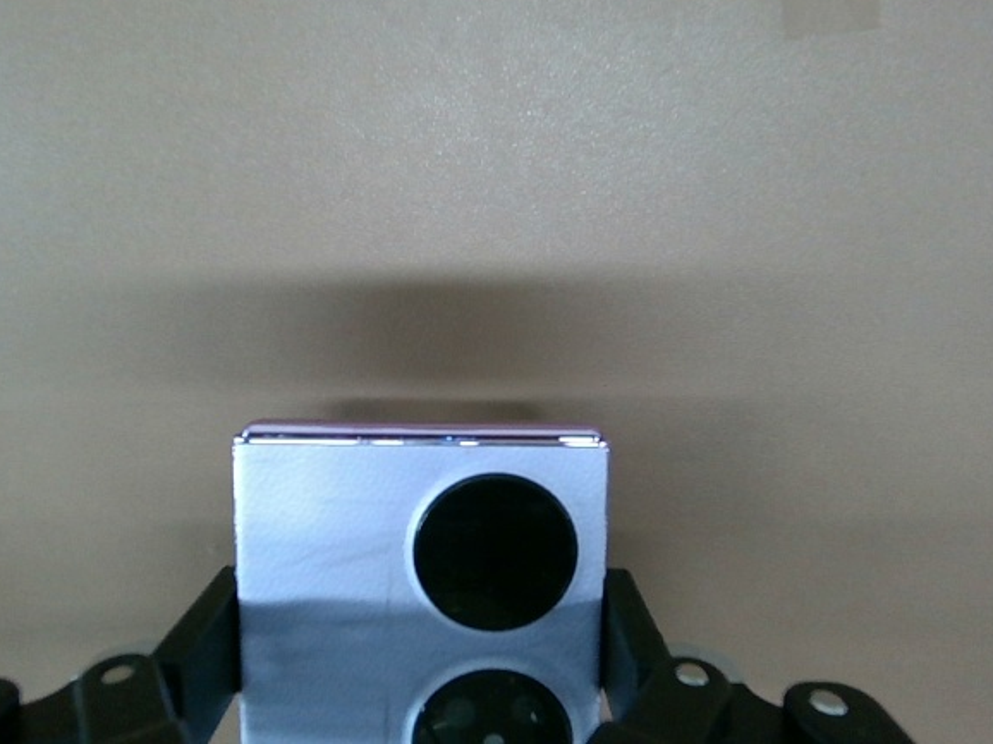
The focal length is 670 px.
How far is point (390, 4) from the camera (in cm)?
16.6
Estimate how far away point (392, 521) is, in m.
0.128
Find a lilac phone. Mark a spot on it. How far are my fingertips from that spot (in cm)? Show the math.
Where the fingertips would meet: at (425, 590), depth ≈ 16.4 cm
Lilac phone: at (421, 583), depth ≈ 12.7 cm
Forward = object depth − fingertip depth = 12.7 − 16.4 = -3.7 cm
Right of the fingertips ≈ 0.2 cm
Down from the fingertips ≈ -1.6 cm
Distance = √(forward² + right² + down²) = √((-3.7)² + 0.2² + (-1.6)²) = 4.0 cm
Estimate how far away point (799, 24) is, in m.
0.164
